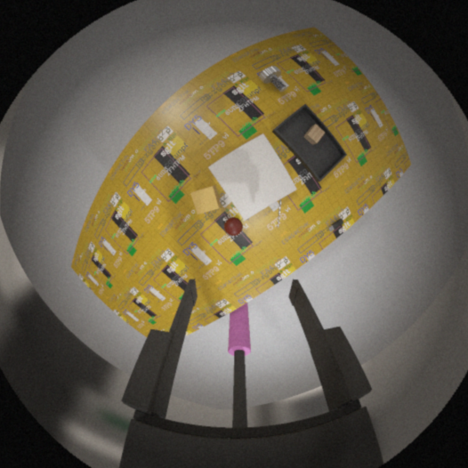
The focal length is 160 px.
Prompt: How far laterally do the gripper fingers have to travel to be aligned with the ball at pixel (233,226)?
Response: left: 0.4 inches

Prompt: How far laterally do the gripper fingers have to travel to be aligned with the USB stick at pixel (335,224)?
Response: right: 9.4 inches

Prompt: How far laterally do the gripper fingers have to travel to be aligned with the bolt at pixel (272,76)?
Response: right: 2.7 inches

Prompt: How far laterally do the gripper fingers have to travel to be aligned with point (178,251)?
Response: left: 5.9 inches

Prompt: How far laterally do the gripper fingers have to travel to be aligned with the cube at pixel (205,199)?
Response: left: 2.5 inches

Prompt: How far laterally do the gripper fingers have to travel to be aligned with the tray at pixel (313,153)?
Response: right: 6.4 inches

